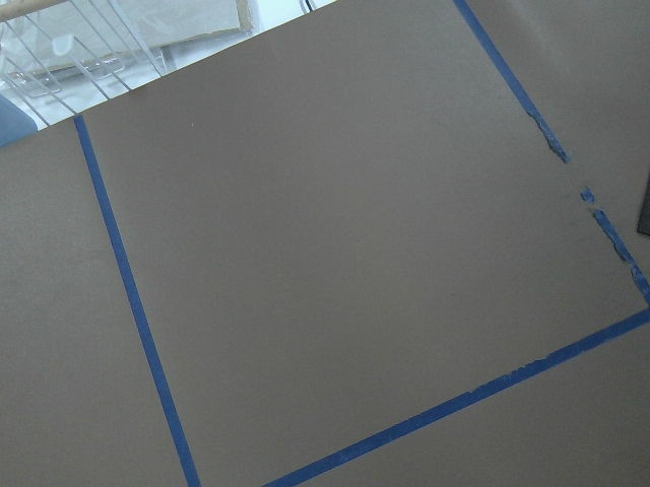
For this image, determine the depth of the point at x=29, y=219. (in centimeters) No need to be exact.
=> 46 centimeters.
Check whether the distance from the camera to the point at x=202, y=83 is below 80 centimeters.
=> Yep.
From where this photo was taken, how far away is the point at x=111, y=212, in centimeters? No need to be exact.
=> 45 centimeters.
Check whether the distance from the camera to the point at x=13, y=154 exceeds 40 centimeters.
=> Yep.
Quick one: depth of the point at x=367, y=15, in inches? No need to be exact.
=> 19 inches.
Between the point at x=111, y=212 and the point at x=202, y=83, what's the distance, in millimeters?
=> 158 millimeters.
